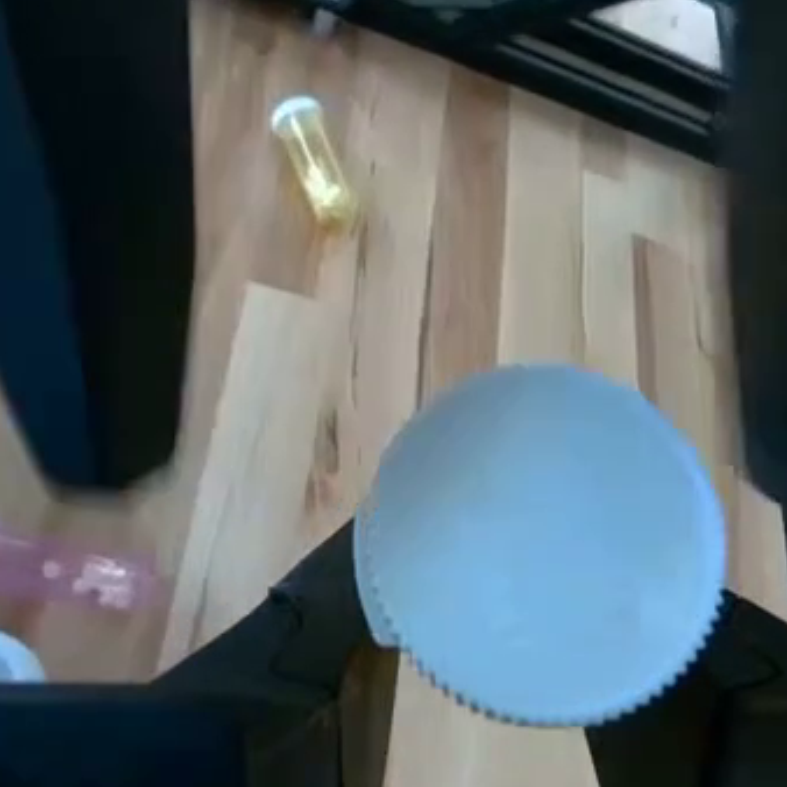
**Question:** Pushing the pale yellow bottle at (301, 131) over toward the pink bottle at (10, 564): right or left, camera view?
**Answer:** left

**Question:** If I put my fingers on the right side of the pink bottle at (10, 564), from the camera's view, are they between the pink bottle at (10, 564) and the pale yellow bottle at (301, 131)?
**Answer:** yes

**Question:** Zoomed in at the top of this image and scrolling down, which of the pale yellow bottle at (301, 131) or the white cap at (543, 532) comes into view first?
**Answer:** the pale yellow bottle

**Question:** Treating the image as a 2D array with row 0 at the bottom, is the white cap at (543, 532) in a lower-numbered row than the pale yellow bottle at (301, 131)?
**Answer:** yes

